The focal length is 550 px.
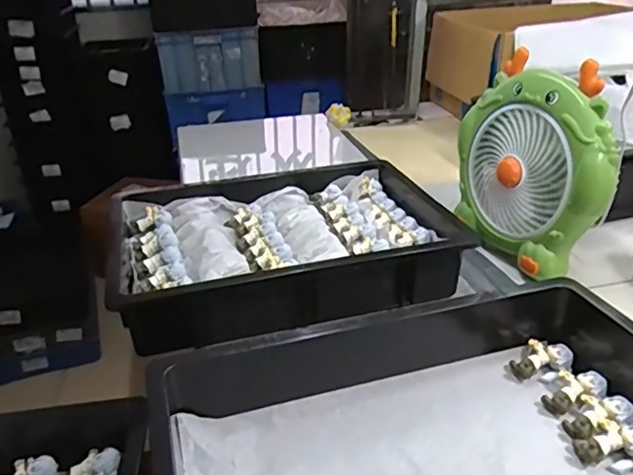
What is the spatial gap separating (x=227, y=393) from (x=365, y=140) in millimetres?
1005

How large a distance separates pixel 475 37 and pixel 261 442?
1.159 meters

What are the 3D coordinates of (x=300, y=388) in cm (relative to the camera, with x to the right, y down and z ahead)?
(-1.5, 14.2, 51.9)

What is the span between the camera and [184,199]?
33.95 inches

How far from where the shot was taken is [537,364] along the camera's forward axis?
0.554 meters

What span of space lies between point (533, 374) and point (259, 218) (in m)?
0.426

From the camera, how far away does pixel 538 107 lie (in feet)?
2.210

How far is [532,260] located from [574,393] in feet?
0.758

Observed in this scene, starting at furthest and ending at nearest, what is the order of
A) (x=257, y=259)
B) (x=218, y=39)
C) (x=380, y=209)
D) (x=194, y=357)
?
1. (x=218, y=39)
2. (x=380, y=209)
3. (x=257, y=259)
4. (x=194, y=357)

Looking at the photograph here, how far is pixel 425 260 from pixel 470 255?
0.129 metres

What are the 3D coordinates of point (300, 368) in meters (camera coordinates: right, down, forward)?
(-0.015, 0.121, 0.509)

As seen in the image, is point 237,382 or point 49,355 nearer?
point 237,382

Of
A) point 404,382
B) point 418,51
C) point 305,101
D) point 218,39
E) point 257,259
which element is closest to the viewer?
point 404,382

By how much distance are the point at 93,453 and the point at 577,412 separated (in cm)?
48.4

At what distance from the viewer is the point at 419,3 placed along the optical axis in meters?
1.184

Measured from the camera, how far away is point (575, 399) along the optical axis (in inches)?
20.07

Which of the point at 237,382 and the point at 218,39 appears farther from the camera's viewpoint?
the point at 218,39

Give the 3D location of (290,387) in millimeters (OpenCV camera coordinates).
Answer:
(-24, 140, 516)

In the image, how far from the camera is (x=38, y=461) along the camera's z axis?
0.566m

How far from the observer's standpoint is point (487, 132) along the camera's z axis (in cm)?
77.2

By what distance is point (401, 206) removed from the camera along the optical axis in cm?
82.0

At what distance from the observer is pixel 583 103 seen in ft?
2.077

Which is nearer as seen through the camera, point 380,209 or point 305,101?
point 380,209
